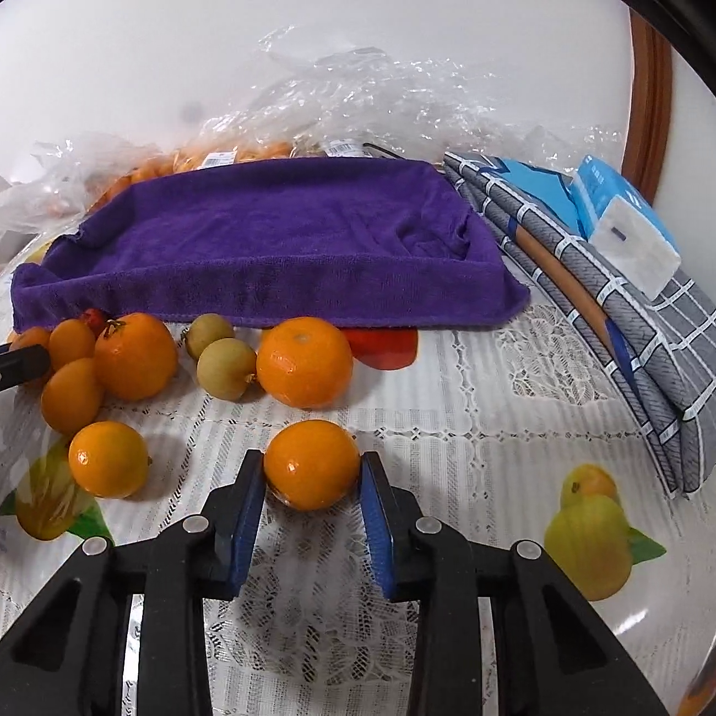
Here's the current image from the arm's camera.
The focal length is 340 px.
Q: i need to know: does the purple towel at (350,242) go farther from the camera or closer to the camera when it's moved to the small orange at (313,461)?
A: Closer.
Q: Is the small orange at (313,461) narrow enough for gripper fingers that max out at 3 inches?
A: Yes.
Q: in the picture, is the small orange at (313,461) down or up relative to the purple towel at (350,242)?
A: Down.
